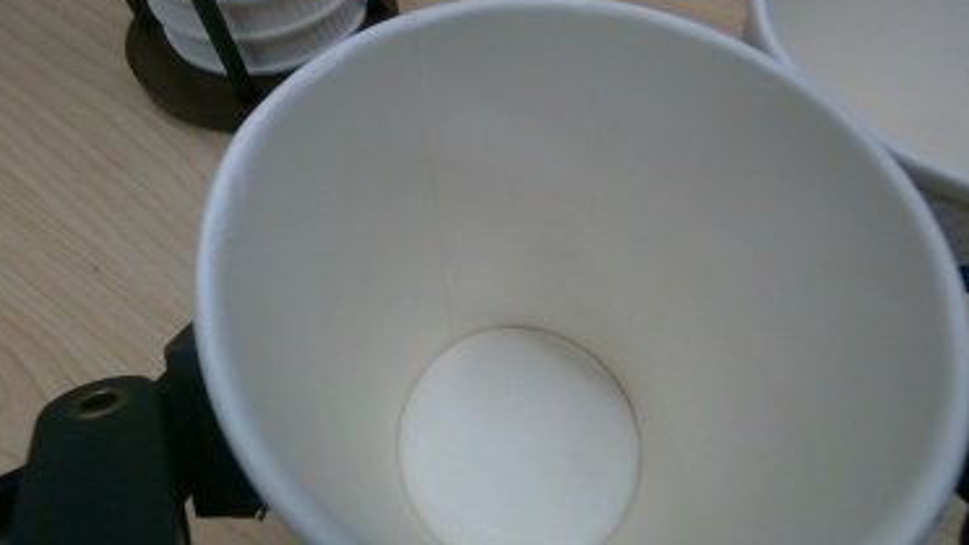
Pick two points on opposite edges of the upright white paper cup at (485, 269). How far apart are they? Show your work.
Real size ≈ 8.3 cm
Edges: (199, 269), (954, 269)
Size in pixels = 954 - 199 = 755 px
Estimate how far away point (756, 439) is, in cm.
8.3
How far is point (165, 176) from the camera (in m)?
0.197
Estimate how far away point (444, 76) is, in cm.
8.4
